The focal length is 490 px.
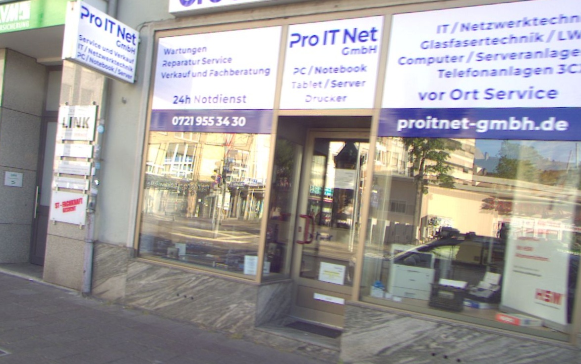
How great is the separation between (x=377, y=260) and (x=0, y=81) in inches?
241

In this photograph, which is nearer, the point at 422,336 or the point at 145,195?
the point at 422,336

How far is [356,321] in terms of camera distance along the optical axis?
459 centimetres

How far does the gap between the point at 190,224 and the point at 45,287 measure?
2127 millimetres

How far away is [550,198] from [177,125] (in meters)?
3.88

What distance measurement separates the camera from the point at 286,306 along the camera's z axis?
226 inches

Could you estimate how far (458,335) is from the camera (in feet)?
13.8

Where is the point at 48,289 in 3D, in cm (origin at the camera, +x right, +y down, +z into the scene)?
(-324, 137, 617)

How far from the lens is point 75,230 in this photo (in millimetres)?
6301

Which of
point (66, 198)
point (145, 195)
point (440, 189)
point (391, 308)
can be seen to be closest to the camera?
point (391, 308)

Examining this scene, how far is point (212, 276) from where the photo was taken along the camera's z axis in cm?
528

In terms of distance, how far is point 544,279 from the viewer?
4488mm

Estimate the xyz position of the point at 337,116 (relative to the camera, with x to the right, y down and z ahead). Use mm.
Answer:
(449, -611, 4975)

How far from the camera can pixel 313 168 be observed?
5.90 metres

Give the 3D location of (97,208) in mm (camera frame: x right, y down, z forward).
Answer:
(-2543, 325, 6220)

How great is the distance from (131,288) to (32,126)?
364 cm

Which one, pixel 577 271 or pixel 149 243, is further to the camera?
pixel 149 243

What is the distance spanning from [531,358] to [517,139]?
1689 mm

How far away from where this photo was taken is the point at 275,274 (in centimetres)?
589

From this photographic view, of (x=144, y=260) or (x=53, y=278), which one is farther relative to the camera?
(x=53, y=278)

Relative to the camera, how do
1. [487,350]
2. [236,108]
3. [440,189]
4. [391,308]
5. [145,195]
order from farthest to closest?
[440,189] → [145,195] → [236,108] → [391,308] → [487,350]

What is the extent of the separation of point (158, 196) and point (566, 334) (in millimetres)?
4610

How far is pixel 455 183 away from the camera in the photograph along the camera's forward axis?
16.3 metres
